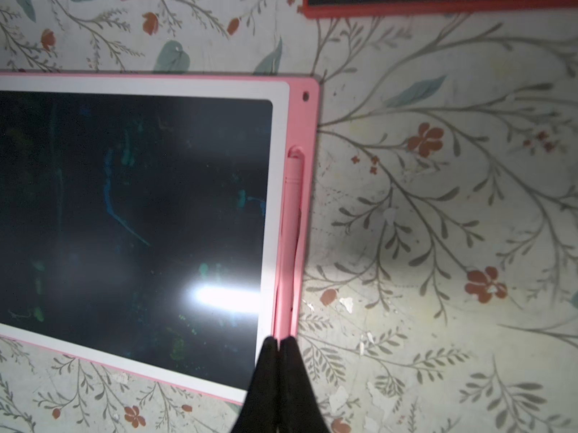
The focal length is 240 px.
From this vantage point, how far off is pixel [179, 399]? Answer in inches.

Pixel [179, 399] is at a depth of 6.8 inches.

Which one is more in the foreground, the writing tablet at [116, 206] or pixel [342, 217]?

In this photo, of the writing tablet at [116, 206] and pixel [342, 217], the one closer to the camera is pixel [342, 217].

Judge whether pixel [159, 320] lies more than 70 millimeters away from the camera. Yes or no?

Yes.

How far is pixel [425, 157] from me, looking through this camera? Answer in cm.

Pixel [425, 157] is at a depth of 12.4 centimeters.

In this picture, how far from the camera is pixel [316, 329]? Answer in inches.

In this image, the depth of pixel [316, 329] is roughly 5.8 inches.

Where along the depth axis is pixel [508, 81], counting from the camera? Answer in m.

The z-distance from the camera to pixel [508, 81] is 0.114 meters.

